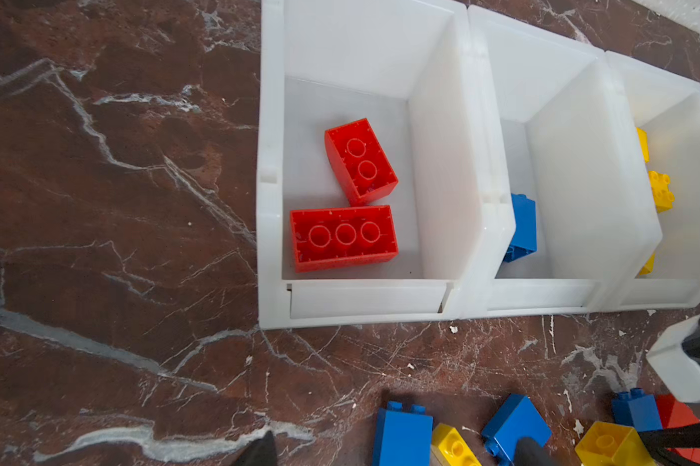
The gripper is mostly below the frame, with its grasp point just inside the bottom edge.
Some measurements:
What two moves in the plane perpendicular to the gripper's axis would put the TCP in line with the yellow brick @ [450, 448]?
3 centimetres to the right, then 9 centimetres down
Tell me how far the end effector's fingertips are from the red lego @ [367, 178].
17 centimetres
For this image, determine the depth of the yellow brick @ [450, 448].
20 centimetres
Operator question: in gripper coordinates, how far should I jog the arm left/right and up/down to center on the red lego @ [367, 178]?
2 centimetres to the left, then 3 centimetres up
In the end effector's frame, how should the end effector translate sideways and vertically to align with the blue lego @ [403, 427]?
1 centimetre to the right, then 8 centimetres down
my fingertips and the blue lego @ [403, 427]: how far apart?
11 centimetres
